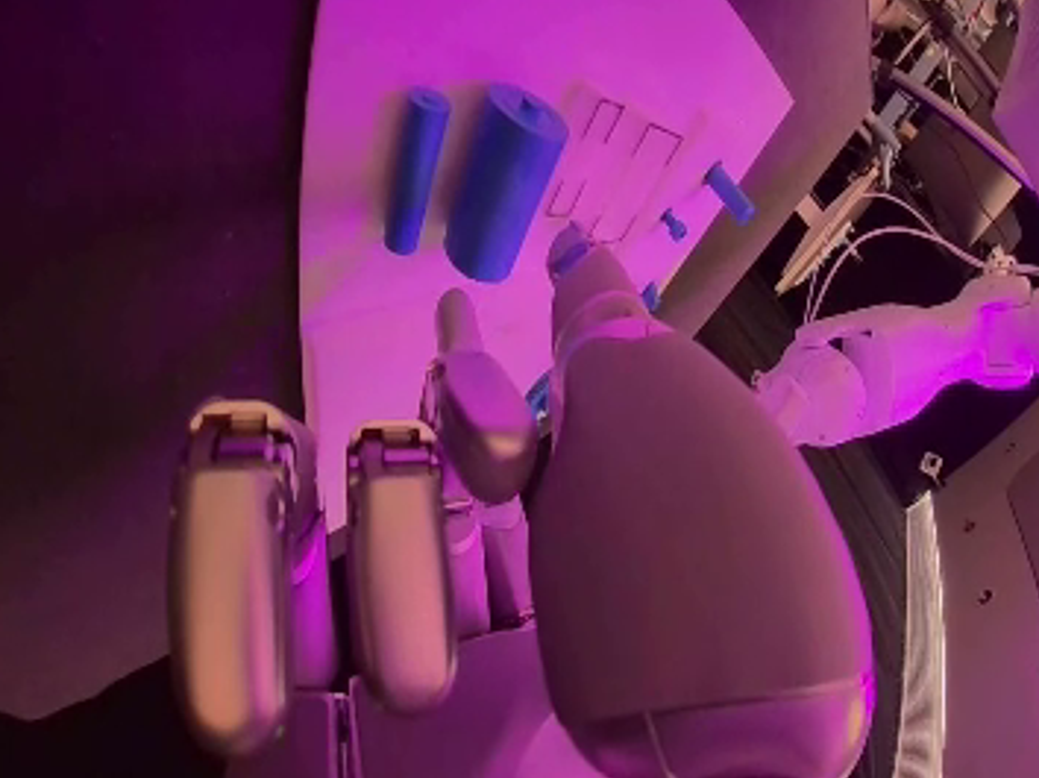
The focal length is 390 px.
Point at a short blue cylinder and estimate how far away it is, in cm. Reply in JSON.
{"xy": [518, 139], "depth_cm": 12.0}
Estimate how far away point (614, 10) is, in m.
0.132
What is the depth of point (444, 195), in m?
0.152
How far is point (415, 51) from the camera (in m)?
0.102
